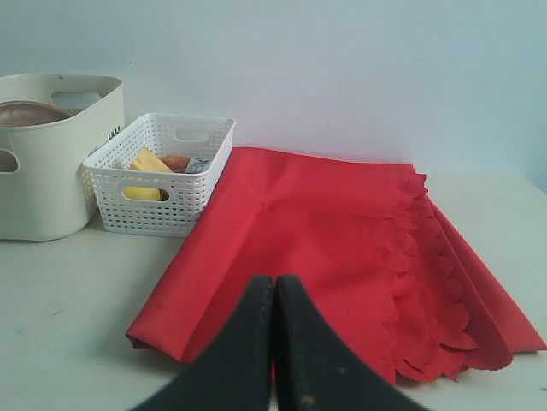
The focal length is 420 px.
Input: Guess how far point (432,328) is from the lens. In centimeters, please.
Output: Approx. 37.9 centimeters.
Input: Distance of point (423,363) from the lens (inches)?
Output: Approx. 13.7 inches.
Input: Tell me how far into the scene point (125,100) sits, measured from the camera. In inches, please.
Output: Approx. 25.7 inches.
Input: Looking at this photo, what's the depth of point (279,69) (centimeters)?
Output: Approx. 62.4 centimeters.
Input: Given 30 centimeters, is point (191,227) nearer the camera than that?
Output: Nope.
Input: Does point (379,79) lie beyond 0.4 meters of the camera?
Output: Yep.
